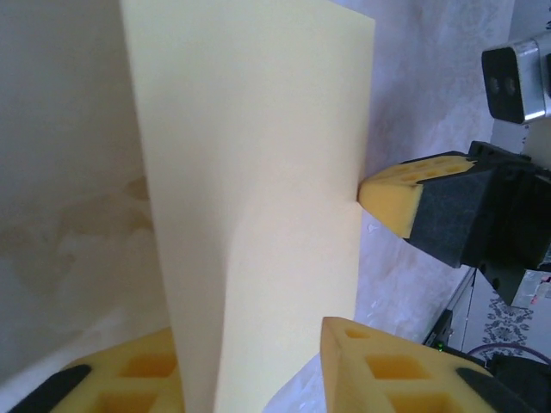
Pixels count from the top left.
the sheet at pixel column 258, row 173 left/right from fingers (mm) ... left 6
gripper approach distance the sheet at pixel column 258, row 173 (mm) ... 64
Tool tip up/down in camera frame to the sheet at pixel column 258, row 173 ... up
